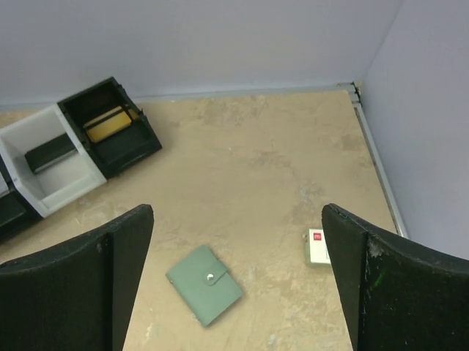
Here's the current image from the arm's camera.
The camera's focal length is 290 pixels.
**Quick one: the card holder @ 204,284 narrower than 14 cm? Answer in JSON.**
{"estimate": true}

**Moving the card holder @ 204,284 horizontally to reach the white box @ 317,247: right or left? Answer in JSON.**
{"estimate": "right"}

